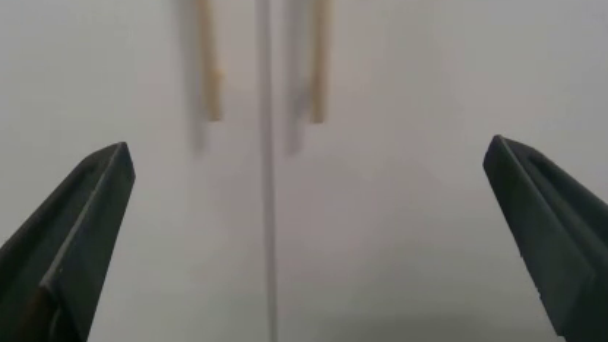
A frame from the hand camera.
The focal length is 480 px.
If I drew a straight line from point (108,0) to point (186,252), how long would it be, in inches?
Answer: Best guess: 10 inches.
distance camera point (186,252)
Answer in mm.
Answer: That's 483 millimeters.
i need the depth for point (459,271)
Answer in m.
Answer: The camera is 0.50 meters from point (459,271).
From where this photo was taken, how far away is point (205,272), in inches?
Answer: Approximately 20 inches.
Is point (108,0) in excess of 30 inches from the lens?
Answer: nope
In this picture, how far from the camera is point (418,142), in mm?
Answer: I'd estimate 407 millimeters.
